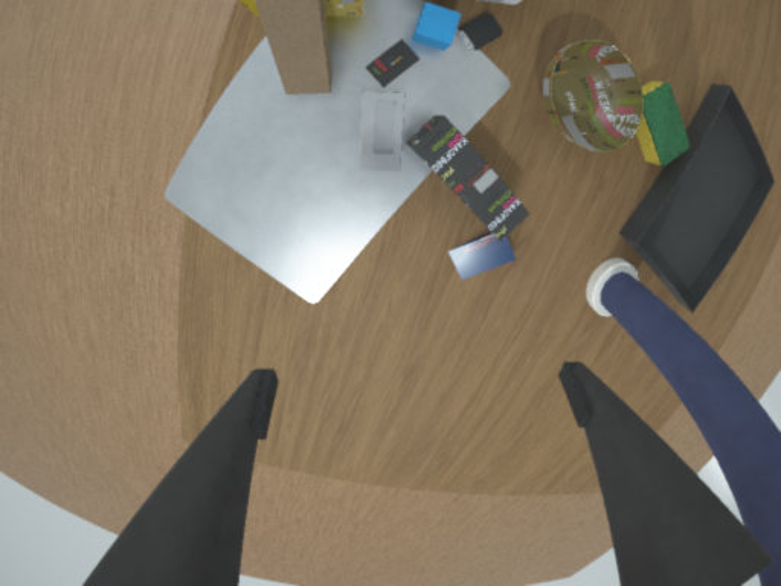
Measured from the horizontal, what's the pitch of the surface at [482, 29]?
0°

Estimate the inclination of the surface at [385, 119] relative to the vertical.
90°

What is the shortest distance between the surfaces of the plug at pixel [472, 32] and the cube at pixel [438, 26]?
0.7 centimeters

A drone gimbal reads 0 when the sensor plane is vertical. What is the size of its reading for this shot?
62°

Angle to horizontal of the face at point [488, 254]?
12°

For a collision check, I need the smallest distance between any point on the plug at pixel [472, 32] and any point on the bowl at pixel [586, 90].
6.2 centimeters

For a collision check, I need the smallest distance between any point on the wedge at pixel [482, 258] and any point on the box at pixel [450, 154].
0.9 centimeters

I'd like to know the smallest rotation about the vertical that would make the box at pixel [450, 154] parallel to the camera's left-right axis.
45°

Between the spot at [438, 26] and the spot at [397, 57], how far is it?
5.8 centimeters

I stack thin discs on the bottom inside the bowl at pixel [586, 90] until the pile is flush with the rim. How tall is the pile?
5.3 centimeters

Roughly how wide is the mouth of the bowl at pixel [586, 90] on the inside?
12.6 centimeters

